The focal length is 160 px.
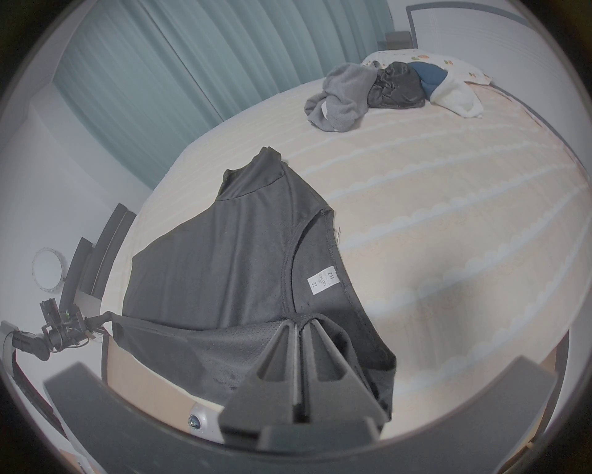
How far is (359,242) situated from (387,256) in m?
0.035

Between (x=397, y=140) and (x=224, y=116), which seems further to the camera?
(x=224, y=116)

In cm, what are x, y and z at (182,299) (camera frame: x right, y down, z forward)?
(-18.4, 10.1, 21.7)

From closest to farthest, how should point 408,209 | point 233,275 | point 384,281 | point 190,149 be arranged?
point 384,281, point 408,209, point 233,275, point 190,149

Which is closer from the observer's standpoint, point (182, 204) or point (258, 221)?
point (258, 221)

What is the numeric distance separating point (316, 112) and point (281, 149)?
129mm

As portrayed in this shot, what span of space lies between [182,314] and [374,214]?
0.311 meters

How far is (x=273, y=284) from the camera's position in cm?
18.6

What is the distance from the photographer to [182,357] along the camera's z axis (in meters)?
0.174

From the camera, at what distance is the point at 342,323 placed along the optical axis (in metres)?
0.136

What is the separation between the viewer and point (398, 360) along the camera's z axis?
102 mm

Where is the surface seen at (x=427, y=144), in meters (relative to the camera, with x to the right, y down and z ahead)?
(0.227, -0.159, 0.203)

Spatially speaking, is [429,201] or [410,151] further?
[410,151]

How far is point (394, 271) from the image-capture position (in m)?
0.144

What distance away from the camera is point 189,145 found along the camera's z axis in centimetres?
115.6

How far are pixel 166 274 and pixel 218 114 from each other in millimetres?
1582

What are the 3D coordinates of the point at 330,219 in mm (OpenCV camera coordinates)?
(45, -22, 199)

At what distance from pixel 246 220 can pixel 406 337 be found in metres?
0.257

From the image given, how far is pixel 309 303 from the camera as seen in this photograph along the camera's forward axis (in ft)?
0.519

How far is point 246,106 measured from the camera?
1.138 m

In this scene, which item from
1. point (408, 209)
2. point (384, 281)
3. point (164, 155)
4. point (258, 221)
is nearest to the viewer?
point (384, 281)

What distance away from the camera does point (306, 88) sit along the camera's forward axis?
27.19 inches

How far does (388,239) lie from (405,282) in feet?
0.167
